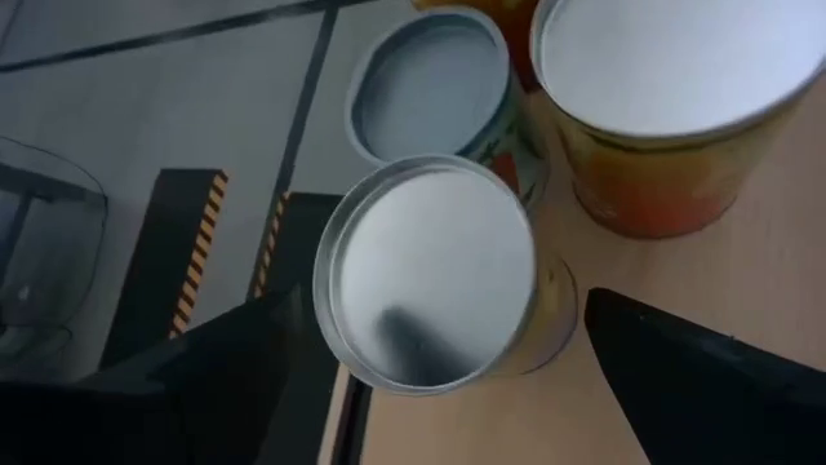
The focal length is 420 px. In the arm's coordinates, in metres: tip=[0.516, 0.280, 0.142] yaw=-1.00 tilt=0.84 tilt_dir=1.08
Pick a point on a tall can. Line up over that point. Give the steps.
Tall can: pixel (675, 79)
Where the gripper would land: (454, 309)
Offset right in the picture ≈ 0.058 m
Offset up in the picture ≈ 0.045 m
Picture right, in the arm's axes = (cos(yaw), sin(yaw)) = (cos(-1.00), sin(-1.00)) = (0.540, -0.841)
Picture up, in the arm's axes = (-sin(yaw), cos(yaw)) = (0.841, 0.540)
Move = offset right × picture right + offset up × picture up = 0.058 × (0.540, -0.841) + 0.045 × (0.841, 0.540) = (0.069, -0.024) m
Target = tip + move = (0.516, 0.280) + (0.069, -0.024) = (0.585, 0.256) m
Distance to move = √(0.069² + (-0.024)²) = 0.073 m
Lined up already (within 0.02 m)? 0.073 ≥ 0.02, so no
